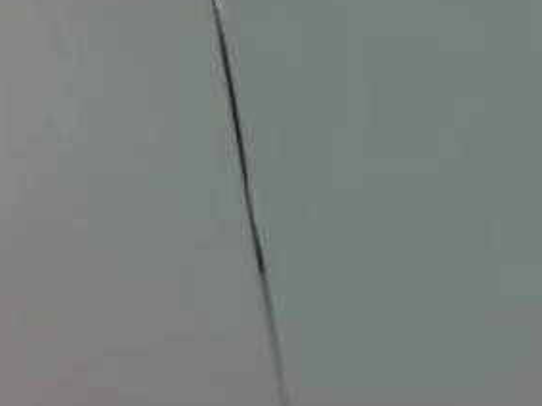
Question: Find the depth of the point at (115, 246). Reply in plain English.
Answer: The point at (115, 246) is at a depth of 0.738 meters.

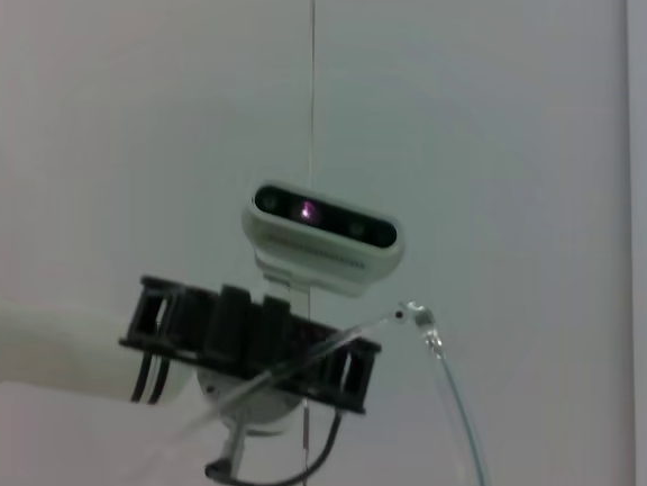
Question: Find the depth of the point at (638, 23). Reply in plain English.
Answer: The point at (638, 23) is at a depth of 0.731 meters.

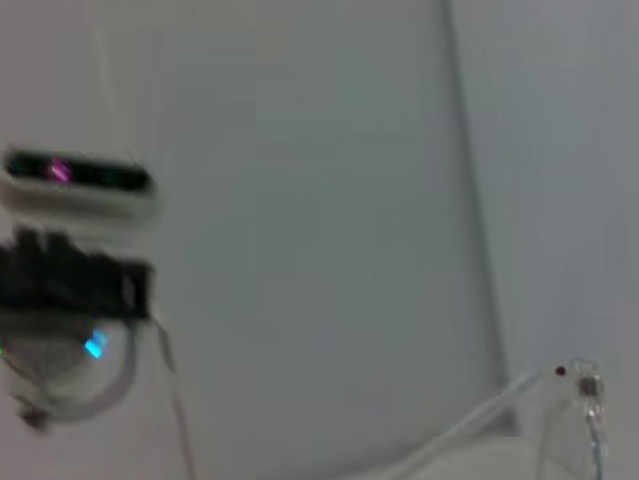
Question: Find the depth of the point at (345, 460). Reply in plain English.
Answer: The point at (345, 460) is at a depth of 0.869 meters.

